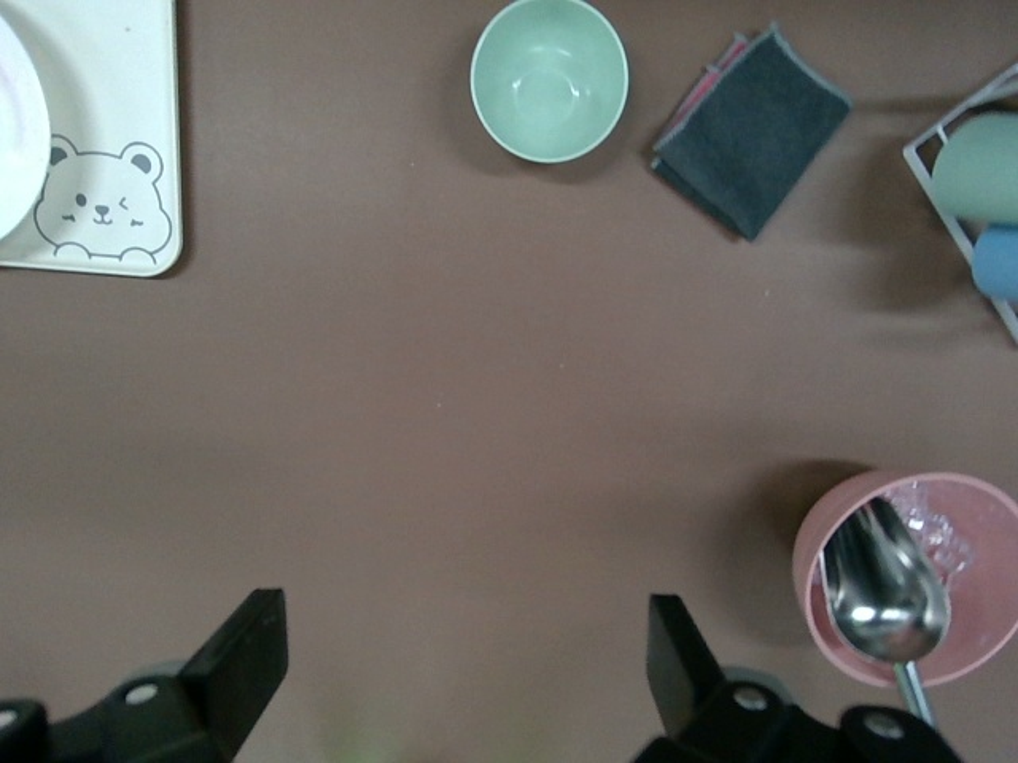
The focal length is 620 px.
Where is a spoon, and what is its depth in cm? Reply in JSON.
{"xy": [883, 596], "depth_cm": 53.3}
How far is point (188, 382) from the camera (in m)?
0.556
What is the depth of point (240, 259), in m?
0.536
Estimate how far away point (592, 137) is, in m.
0.485
